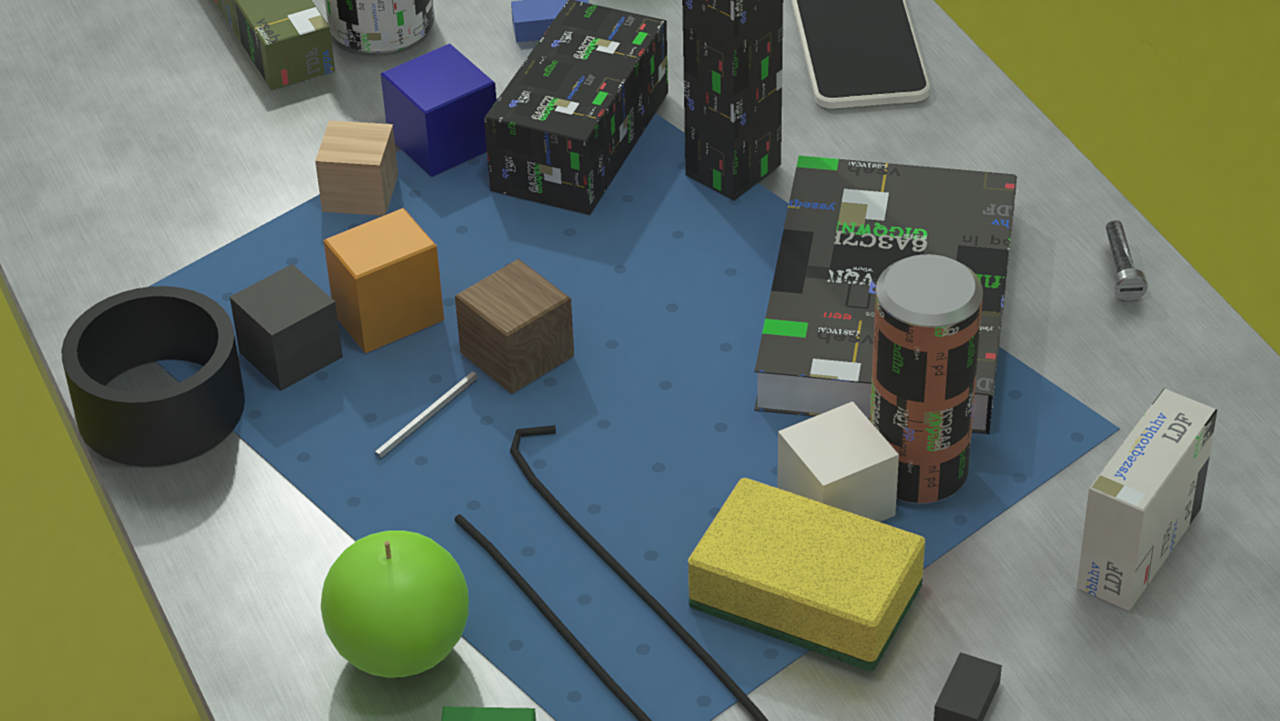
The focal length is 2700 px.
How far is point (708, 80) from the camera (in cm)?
155.6
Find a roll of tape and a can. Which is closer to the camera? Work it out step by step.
Roll of tape: at (144, 339), depth ≈ 150.1 cm
Can: at (926, 371), depth ≈ 134.7 cm
Compare the depths: 134.7 < 150.1
Answer: can
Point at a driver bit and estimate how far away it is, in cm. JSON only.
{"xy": [425, 415], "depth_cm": 146.9}
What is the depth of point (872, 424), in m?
1.40
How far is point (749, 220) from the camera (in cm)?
158.9
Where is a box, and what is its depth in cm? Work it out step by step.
Pixel: (577, 106)
Edges: (517, 197), (634, 13)
Span in the image = √((634 − 517)² + (197 − 13)²) = 218 px
True span ≈ 13.9 cm
Depth = focal length × true span ÷ span in the image = 2700 × 13.9 ÷ 218 = 172.2 cm
